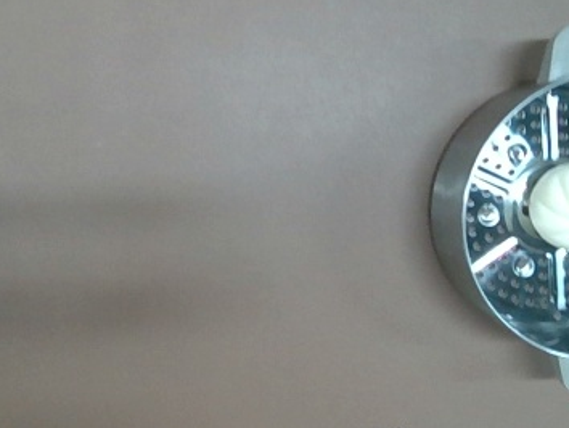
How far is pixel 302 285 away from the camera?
58.6 centimetres

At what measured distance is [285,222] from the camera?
0.577 meters

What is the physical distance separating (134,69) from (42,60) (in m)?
0.082

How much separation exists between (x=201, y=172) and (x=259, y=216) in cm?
6.6

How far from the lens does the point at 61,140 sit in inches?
21.57

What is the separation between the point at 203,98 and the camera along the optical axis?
556mm

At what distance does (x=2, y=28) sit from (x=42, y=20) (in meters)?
0.037

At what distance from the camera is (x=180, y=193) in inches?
22.21

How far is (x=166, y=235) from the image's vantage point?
56.8cm

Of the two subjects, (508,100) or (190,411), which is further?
(190,411)

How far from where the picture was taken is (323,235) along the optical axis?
582mm

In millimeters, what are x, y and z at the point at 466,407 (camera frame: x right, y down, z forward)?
(176, 188, 618)

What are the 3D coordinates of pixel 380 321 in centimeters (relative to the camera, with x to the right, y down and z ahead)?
(8.9, 10.1, 59.8)

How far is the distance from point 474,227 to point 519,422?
20.0 centimetres

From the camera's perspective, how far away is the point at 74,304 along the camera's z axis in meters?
0.567

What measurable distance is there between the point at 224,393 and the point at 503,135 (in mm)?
355

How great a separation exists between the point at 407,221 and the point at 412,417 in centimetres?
19.3

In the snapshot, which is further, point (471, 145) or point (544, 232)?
point (544, 232)

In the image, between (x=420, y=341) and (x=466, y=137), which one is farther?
(x=420, y=341)

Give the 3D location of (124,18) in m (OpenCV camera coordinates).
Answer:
(-0.142, -0.173, 0.540)

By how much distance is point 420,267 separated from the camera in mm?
595
